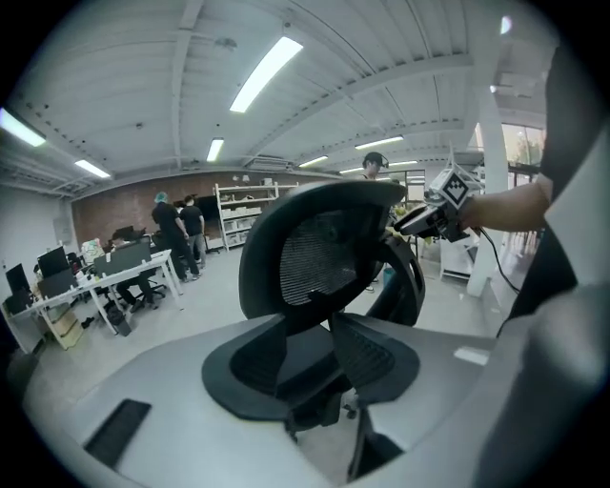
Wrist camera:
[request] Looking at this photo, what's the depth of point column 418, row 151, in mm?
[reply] 3711 millimeters
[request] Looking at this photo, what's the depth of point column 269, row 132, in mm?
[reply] 2865 millimeters
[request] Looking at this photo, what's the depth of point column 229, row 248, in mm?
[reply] 4407 millimeters
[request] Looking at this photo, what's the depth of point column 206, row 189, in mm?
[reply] 3857 millimeters
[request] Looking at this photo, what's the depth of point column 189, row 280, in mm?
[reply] 2377 millimeters
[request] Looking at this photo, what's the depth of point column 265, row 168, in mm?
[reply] 4669 millimeters
